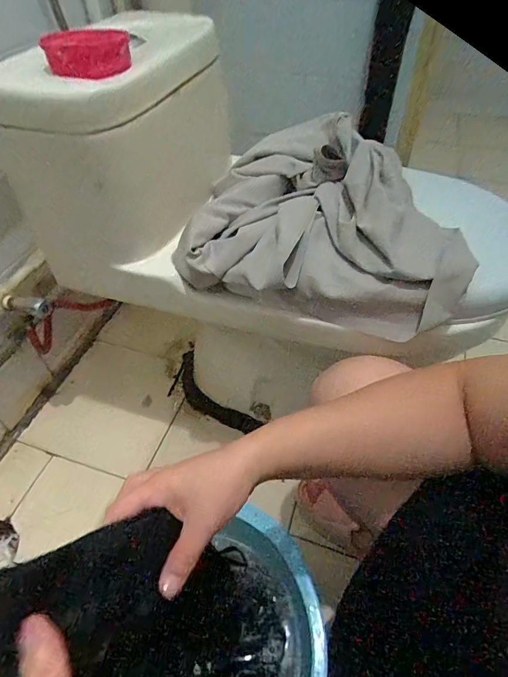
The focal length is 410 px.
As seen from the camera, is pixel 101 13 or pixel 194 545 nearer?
pixel 194 545

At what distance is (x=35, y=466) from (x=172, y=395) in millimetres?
310

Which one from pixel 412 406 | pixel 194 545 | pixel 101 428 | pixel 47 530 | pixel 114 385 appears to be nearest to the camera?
pixel 194 545

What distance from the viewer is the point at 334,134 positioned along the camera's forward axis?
1.950 ft

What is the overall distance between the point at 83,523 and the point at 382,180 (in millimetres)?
795

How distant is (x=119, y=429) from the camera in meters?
0.888

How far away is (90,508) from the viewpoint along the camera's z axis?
31.62 inches

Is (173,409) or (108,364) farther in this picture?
(108,364)

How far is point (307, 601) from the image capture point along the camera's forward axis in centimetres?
54.7

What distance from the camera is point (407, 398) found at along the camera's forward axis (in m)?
0.345

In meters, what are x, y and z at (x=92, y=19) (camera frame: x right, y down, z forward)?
(-0.338, -0.666, 0.848)

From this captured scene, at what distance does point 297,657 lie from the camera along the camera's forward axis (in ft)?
1.803

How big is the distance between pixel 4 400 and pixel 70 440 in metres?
0.164

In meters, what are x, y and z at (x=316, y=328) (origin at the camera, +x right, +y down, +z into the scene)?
(0.081, -0.013, 0.526)

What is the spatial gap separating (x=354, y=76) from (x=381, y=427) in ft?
1.243

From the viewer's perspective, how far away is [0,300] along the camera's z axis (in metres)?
0.704

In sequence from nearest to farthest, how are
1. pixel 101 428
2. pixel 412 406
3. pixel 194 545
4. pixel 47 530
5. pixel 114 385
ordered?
1. pixel 194 545
2. pixel 412 406
3. pixel 47 530
4. pixel 101 428
5. pixel 114 385

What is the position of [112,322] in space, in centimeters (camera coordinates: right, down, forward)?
(-35.5, -3.9, 101.7)

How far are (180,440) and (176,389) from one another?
122 mm

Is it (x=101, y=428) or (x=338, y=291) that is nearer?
(x=338, y=291)

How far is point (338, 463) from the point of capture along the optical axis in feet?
1.132

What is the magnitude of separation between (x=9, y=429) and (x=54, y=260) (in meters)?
0.461

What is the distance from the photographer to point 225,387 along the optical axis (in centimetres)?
88.1
